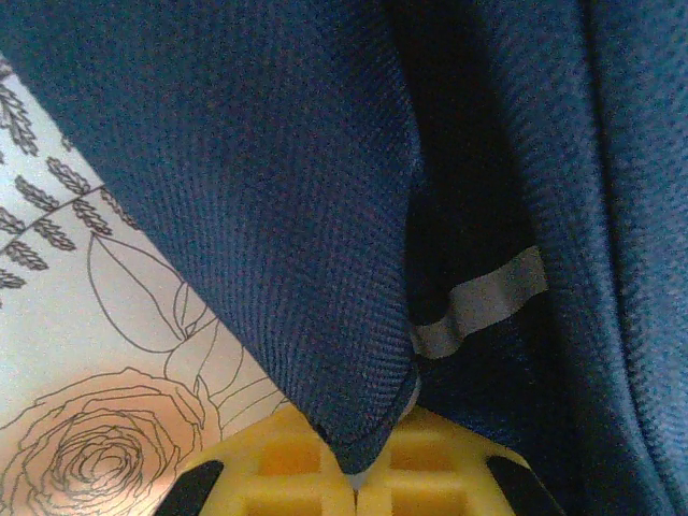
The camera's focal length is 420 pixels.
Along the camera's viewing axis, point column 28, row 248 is 6.4 cm out.
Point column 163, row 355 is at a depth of 8.0 cm.
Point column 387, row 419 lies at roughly 6.8 cm from the camera.
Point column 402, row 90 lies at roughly 6.7 cm from the camera.
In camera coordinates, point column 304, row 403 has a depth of 6.6 cm.
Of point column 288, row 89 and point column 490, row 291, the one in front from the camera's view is point column 288, row 89.
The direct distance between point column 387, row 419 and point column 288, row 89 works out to 5.2 cm.
